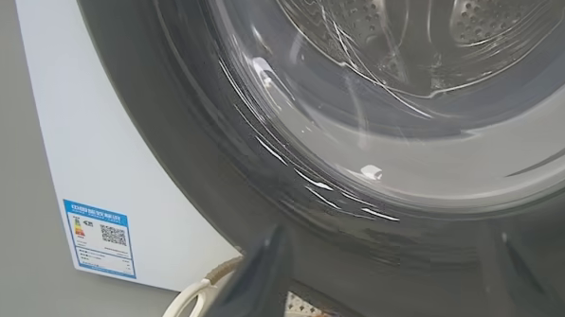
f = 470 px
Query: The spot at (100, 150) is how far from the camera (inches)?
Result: The camera is 18.7in from the spot at (100, 150).
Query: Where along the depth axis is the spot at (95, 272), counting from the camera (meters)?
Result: Somewhere near 0.595m.
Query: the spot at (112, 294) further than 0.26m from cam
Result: Yep
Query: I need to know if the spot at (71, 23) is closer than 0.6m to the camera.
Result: Yep
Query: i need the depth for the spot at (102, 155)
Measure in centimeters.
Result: The camera is 47.8cm from the spot at (102, 155).
